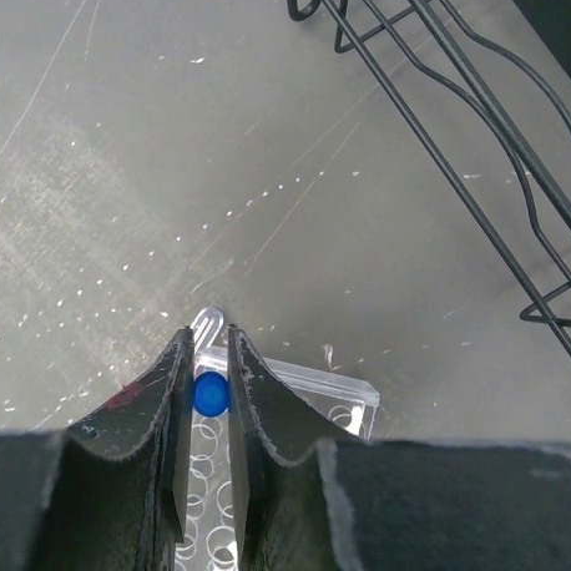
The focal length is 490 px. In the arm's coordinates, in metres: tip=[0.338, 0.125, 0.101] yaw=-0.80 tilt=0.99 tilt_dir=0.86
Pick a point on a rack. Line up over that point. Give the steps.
Rack: pixel (552, 197)
Going straight down, the gripper lands at: (237, 338)
Gap right in the picture ~ 0.087 m
Gap up in the picture ~ 0.035 m
Picture right, in the arm's axes = (cos(yaw), sin(yaw)) = (cos(-0.80), sin(-0.80)) = (0.697, -0.717)
Picture up, in the arm's axes = (-sin(yaw), cos(yaw)) = (0.717, 0.697)
Move = gap right * picture right + gap up * picture up = 0.087 * (0.697, -0.717) + 0.035 * (0.717, 0.697) = (0.086, -0.038) m
Goal = tip + move = (0.338, 0.125) + (0.086, -0.038) = (0.424, 0.087) m
Distance to move = sqrt(0.086**2 + (-0.038)**2) = 0.094 m
Lined up before the move (within 0.02 m)? 0.094 >= 0.02, so no
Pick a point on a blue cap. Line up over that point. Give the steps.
Blue cap: pixel (212, 393)
Going straight down, the gripper lands at: (237, 338)
Gap right in the picture ~ 0.001 m
Gap up in the picture ~ -0.015 m
Picture right, in the arm's axes = (cos(yaw), sin(yaw)) = (cos(-0.80), sin(-0.80)) = (0.697, -0.717)
Picture up, in the arm's axes = (-sin(yaw), cos(yaw)) = (0.717, 0.697)
Move = gap right * picture right + gap up * picture up = 0.001 * (0.697, -0.717) + (-0.015) * (0.717, 0.697) = (-0.010, -0.011) m
Goal = tip + move = (0.338, 0.125) + (-0.010, -0.011) = (0.328, 0.114) m
Distance to move = sqrt((-0.010)**2 + (-0.011)**2) = 0.015 m
Lined up before the move (within 0.02 m)? 0.015 < 0.02, so yes
